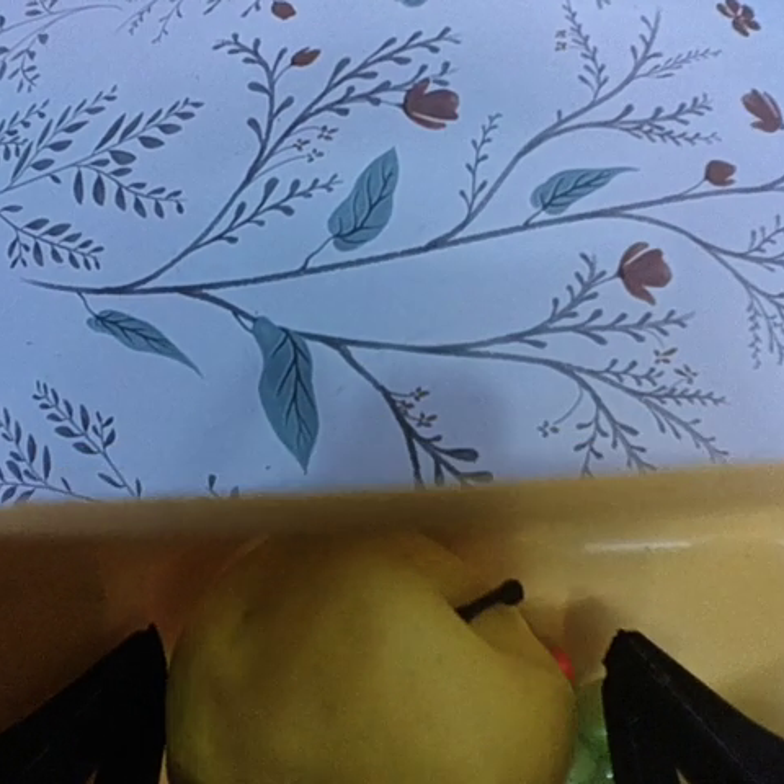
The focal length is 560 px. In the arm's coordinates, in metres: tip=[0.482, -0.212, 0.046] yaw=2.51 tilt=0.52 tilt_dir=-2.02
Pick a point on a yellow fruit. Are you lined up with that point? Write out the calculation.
Yellow fruit: pixel (356, 688)
Going straight down, the gripper lands at: (385, 666)
Offset right in the image ≈ -0.002 m
Offset up in the image ≈ 0.005 m (as if seen from straight overhead; perspective puts the point's pixel below the landing spot)
Image right, in the arm's axes = (cos(yaw), sin(yaw)) = (cos(2.51), sin(2.51)) = (-0.807, 0.590)
Image up, in the arm's axes = (-sin(yaw), cos(yaw)) = (-0.590, -0.807)
Move = offset right · image right + offset up · image up = -0.002 · (-0.807, 0.590) + 0.005 · (-0.590, -0.807) = (-0.001, -0.005) m
New position = tip + move = (0.482, -0.212) + (-0.001, -0.005) = (0.481, -0.217) m
Distance to move = √((-0.001)² + (-0.005)²) = 0.005 m
Lined up (within 0.02 m)? 0.005 < 0.02, so yes
